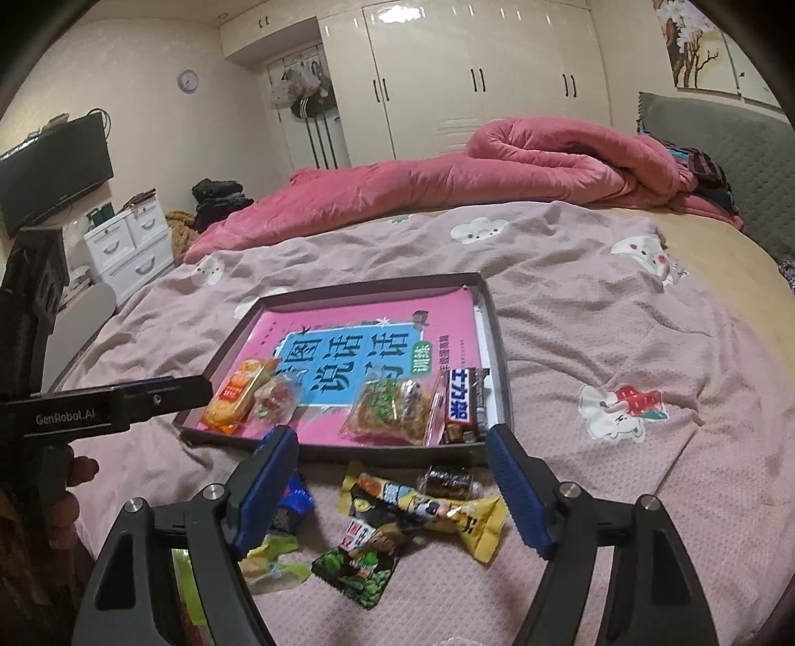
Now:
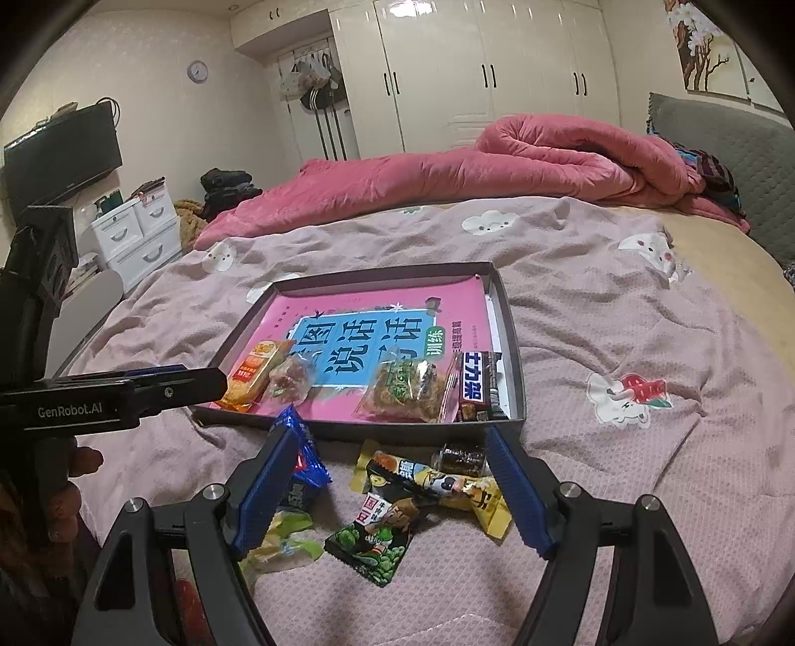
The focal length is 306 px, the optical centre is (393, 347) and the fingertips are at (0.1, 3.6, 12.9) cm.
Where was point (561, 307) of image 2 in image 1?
[552, 318]
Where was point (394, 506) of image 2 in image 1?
[378, 531]
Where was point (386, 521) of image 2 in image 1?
[371, 546]
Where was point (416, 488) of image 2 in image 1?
[400, 512]
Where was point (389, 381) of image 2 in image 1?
[373, 402]
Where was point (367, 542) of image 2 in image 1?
[352, 567]
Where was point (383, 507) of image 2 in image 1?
[367, 533]
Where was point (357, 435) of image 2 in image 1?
[343, 456]
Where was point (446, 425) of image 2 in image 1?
[431, 448]
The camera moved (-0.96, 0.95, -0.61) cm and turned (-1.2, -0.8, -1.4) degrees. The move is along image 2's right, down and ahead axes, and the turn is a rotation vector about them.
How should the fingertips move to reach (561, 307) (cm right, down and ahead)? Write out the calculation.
Same point in image 1: (552, 318)
Lens distortion: too large to triangulate
Depth by eye: about 27.8 cm
Right of the camera: about 17.2 cm
Down from the camera: about -4.1 cm
Offset = (right, down, depth) - fingertips = (17.2, -4.1, 27.8) - (0.1, 3.6, 12.9) = (17.1, -7.7, 14.9) cm
Between the fingers? no
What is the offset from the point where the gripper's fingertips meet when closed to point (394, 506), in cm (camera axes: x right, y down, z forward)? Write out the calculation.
Same point in image 1: (378, 531)
Lens distortion: too large to triangulate
Depth by eye: about 16.0 cm
Right of the camera: about 0.0 cm
Down from the camera: about 9.2 cm
Offset = (right, down, depth) - fingertips = (0.0, 9.2, 16.0) - (0.1, 3.6, 12.9) = (-0.1, 5.6, 3.1) cm
Between the fingers? no
